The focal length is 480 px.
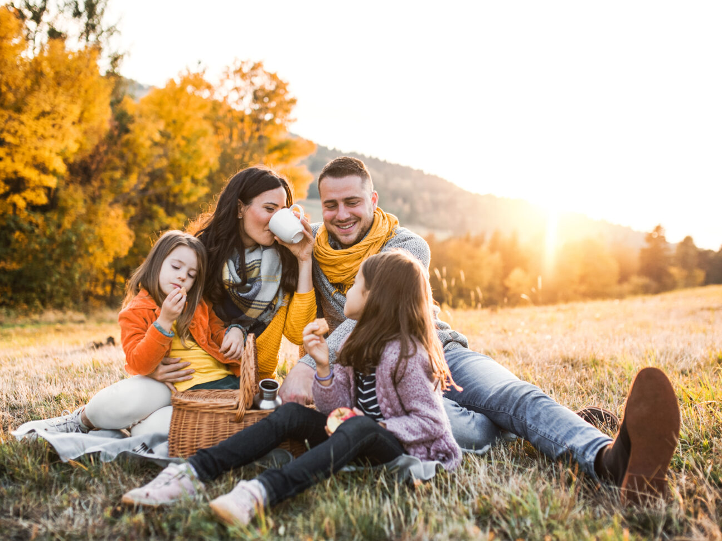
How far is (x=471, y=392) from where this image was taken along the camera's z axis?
2.74 m

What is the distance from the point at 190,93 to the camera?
1865 cm

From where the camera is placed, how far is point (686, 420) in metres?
2.68

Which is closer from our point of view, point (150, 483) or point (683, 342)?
point (150, 483)

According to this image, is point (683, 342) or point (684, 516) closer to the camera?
point (684, 516)

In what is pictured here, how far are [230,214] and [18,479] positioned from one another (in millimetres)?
1772

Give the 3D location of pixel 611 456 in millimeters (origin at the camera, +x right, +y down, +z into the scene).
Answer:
(1049, 782, 2035)

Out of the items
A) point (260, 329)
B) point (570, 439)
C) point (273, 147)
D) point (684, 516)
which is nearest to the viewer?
point (684, 516)

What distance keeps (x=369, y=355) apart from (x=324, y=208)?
1.37 m

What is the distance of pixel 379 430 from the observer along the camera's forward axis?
82.1 inches

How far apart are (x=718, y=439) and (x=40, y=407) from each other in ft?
13.4

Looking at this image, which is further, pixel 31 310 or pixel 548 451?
pixel 31 310

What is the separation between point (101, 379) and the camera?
4.05 metres

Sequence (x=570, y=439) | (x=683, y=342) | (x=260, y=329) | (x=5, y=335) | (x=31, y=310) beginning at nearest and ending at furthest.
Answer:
(x=570, y=439) → (x=260, y=329) → (x=683, y=342) → (x=5, y=335) → (x=31, y=310)

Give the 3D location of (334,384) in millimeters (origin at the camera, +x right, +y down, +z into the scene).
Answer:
(-130, 562, 2363)

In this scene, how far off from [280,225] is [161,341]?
3.08 ft

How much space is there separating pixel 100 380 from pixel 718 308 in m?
14.0

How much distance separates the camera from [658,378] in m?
1.89

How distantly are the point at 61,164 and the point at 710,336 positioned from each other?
44.9 feet

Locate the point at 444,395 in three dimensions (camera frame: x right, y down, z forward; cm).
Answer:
(52, 78, 300)

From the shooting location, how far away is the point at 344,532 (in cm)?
170

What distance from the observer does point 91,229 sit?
47.0ft

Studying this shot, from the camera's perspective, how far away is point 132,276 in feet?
9.84
